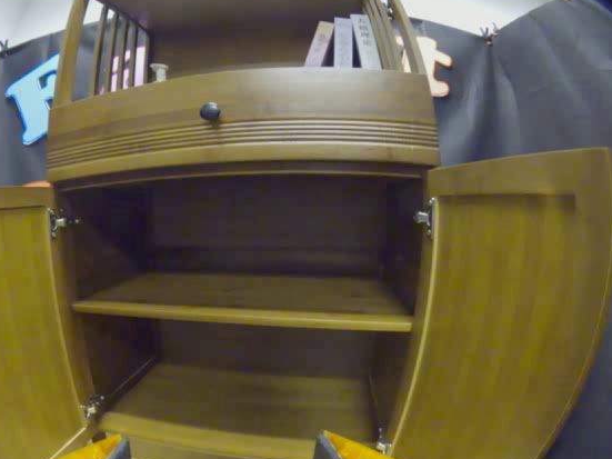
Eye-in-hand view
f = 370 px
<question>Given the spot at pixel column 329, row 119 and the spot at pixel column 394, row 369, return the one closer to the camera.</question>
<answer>The spot at pixel column 329, row 119</answer>
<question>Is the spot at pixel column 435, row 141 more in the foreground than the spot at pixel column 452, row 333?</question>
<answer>No</answer>
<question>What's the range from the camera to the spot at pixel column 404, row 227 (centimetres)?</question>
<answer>56.9 centimeters</answer>
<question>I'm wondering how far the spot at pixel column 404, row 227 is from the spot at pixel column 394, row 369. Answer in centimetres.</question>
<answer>26.2 centimeters</answer>
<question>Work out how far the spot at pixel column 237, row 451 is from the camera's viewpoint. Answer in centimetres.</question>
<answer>48.2 centimeters</answer>
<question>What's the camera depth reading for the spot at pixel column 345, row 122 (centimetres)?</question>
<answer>43.6 centimeters</answer>
